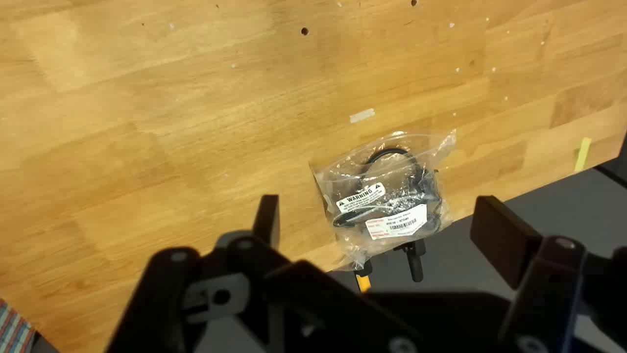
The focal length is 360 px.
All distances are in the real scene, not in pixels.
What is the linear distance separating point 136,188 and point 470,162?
56.7cm

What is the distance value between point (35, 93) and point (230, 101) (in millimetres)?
220

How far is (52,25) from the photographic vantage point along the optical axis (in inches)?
15.24

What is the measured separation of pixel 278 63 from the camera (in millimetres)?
476

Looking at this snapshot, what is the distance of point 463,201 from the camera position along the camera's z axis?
2.353 ft

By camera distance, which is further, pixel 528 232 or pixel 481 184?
pixel 481 184

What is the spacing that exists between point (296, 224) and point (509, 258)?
0.498m

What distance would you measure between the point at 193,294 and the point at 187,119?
41.2 cm

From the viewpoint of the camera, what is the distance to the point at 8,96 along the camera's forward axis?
407 mm

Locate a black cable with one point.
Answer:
(388, 151)

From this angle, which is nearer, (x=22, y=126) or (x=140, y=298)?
(x=140, y=298)

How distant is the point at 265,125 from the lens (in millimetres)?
512

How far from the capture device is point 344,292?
0.087 metres

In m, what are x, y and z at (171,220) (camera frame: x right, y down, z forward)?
(-0.218, 0.064, 0.545)

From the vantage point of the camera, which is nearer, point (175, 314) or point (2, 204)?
point (175, 314)

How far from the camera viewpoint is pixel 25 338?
0.547 m

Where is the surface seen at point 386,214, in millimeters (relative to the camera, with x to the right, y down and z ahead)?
(120, 63, 610)

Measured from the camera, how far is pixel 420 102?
22.43 inches
